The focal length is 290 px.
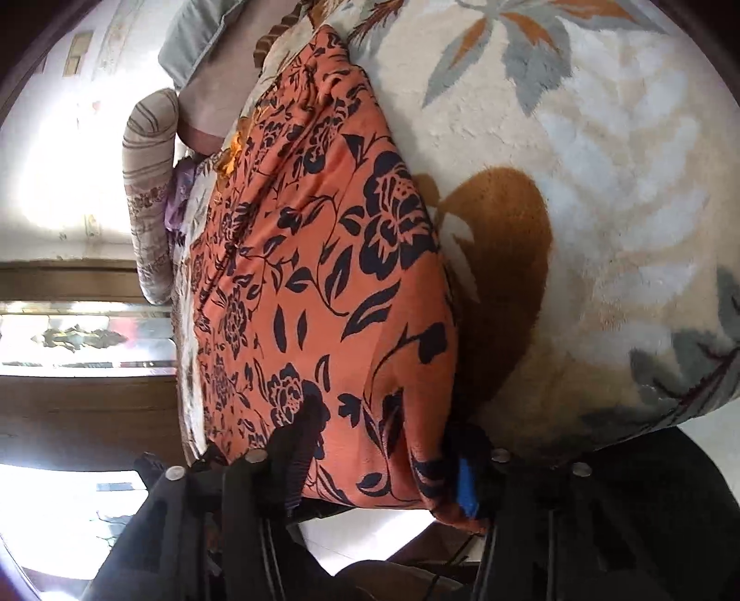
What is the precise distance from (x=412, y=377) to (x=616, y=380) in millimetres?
71

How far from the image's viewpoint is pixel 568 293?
0.250 ft

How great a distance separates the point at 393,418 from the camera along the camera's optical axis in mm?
104

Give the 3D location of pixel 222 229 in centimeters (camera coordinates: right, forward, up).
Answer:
(-21.3, 34.0, 13.5)

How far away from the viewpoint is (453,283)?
10.8cm

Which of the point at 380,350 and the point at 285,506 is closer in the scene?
the point at 285,506

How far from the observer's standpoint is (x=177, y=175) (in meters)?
0.565

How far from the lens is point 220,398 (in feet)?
1.103

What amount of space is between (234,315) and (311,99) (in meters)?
0.227

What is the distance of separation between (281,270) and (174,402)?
1.217m

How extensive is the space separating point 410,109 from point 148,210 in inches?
30.66

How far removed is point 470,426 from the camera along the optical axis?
96 mm

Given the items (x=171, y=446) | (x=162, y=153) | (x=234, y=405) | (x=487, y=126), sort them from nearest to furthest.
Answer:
1. (x=487, y=126)
2. (x=234, y=405)
3. (x=162, y=153)
4. (x=171, y=446)

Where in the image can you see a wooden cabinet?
(83, 397)

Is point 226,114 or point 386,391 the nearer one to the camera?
point 386,391

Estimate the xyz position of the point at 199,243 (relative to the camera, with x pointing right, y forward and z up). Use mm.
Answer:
(-341, 459, 159)

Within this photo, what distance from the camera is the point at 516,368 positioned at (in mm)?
90

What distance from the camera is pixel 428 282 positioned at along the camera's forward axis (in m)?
0.101
